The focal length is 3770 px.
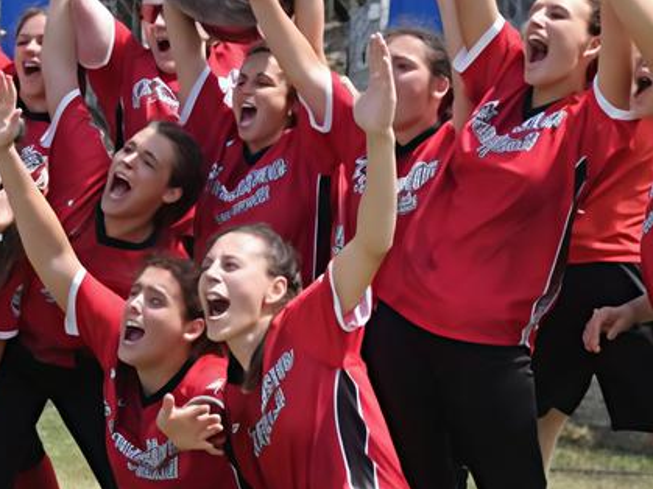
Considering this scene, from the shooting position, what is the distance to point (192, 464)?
8.34 meters

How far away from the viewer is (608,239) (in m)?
9.86

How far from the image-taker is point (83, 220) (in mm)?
9685

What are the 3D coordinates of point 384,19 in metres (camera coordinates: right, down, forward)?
(0.27, -1.04, 17.41)

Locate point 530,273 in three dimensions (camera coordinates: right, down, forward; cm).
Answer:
(46, 7, 852)

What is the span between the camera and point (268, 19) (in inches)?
340

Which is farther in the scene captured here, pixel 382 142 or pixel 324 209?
pixel 324 209

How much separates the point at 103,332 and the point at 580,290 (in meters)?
1.63

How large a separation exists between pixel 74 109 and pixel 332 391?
2.31 meters

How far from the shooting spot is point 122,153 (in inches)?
364

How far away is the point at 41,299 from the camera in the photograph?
984cm

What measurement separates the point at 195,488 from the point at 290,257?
0.56 m

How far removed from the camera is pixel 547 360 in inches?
393

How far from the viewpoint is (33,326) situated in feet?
32.5

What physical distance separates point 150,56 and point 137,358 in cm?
221

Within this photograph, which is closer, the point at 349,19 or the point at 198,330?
the point at 198,330

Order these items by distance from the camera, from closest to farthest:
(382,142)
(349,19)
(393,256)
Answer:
(382,142) < (393,256) < (349,19)

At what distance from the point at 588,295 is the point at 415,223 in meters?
1.18

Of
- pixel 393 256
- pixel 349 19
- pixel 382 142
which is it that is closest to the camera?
pixel 382 142

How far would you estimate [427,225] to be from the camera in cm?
869

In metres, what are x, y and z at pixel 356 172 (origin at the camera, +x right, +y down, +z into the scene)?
(0.07, -0.18, 9.17)

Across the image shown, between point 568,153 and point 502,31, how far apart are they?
1.86 feet
